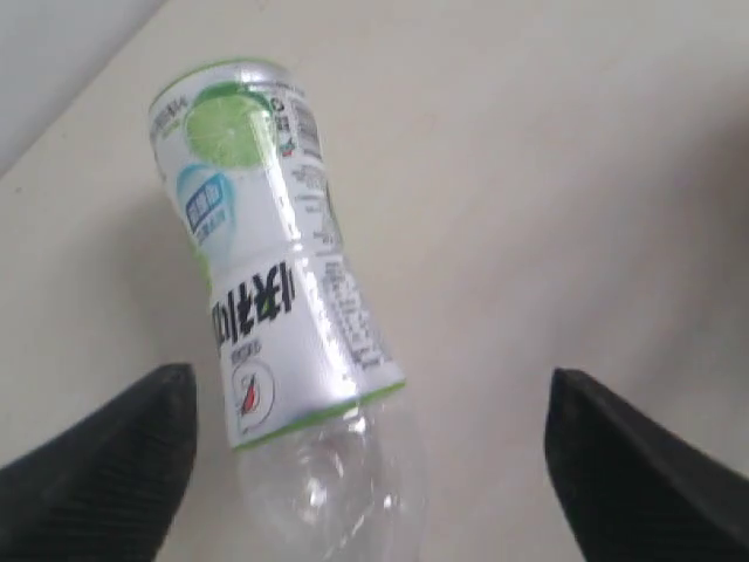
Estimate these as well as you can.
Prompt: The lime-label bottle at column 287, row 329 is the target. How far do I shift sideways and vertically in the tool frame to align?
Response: Left: 31mm / down: 21mm.

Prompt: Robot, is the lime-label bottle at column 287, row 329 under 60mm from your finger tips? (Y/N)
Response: N.

